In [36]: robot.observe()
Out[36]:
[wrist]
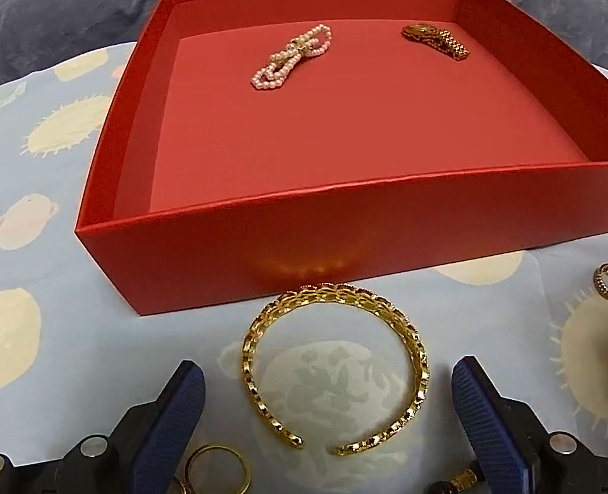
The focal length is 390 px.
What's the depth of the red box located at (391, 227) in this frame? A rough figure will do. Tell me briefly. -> Somewhere near 0.11 meters.
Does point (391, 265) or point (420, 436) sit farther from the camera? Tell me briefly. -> Looks like point (391, 265).
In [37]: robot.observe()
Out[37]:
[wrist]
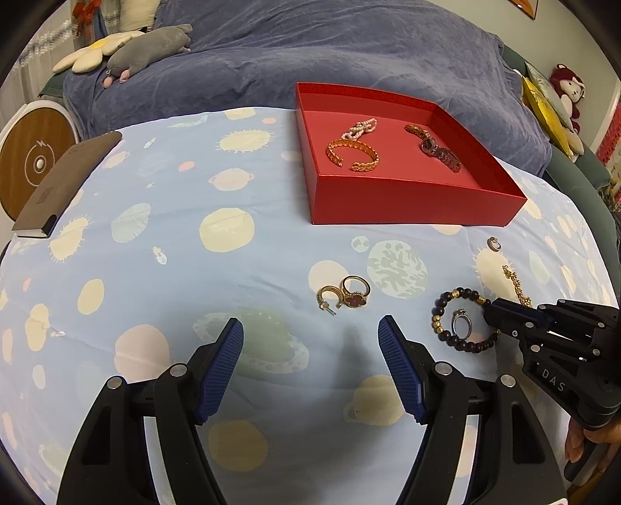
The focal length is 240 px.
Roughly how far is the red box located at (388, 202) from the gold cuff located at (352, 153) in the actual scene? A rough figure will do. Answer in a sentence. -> I get 0.11 meters.
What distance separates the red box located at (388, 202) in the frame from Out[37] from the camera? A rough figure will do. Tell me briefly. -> Roughly 0.18 meters.
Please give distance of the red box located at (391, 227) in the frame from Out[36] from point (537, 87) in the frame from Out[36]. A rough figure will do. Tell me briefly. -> Looks like 0.19 meters.
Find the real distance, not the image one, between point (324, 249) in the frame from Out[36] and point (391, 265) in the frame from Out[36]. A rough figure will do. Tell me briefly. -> About 0.03 meters.
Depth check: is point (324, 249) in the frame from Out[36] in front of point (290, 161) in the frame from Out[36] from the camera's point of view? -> yes
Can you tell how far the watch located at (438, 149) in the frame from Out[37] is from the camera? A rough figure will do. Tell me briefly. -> Depth: 0.28 meters.
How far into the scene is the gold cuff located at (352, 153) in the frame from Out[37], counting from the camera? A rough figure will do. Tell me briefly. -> 0.26 meters, roughly.
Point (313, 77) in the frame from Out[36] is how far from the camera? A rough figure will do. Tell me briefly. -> 0.22 meters.
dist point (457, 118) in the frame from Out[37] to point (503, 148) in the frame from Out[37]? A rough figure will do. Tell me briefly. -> Roughly 0.27 meters in a straight line.
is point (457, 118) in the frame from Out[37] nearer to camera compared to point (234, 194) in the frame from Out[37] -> no
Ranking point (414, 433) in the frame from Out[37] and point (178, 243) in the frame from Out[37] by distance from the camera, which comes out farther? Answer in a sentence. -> Point (178, 243) in the frame from Out[37] is farther.
